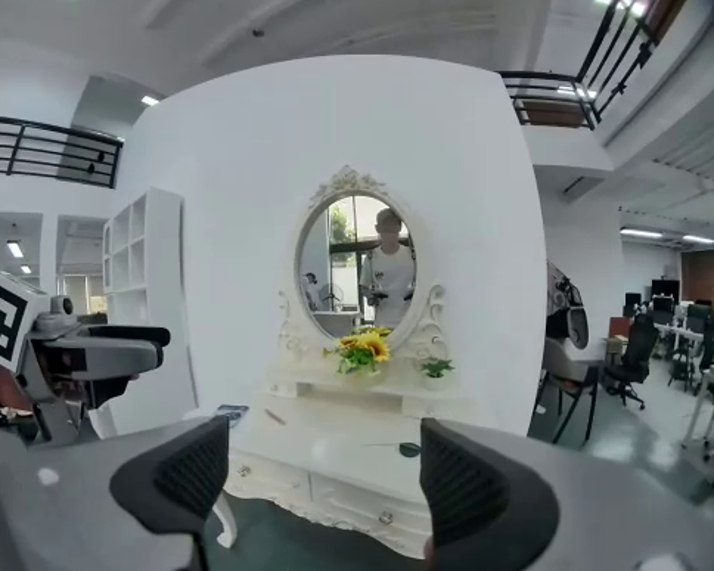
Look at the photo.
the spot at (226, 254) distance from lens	105cm
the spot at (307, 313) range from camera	85cm
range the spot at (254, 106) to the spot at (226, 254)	87cm
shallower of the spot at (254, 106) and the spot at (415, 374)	the spot at (415, 374)
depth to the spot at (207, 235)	113cm
